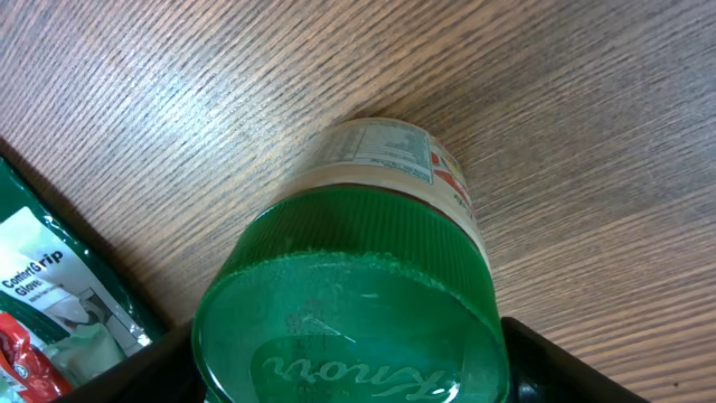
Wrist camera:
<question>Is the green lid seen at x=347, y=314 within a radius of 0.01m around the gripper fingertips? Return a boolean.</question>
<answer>false</answer>
